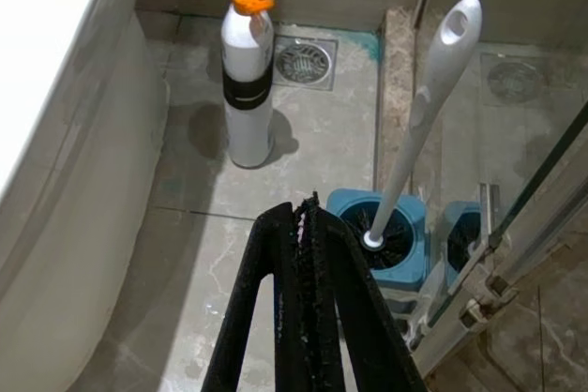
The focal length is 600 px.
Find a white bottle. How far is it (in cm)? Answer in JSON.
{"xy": [246, 22], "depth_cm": 61.7}
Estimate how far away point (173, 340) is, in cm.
72.2
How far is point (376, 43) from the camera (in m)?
0.91
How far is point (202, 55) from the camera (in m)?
0.90
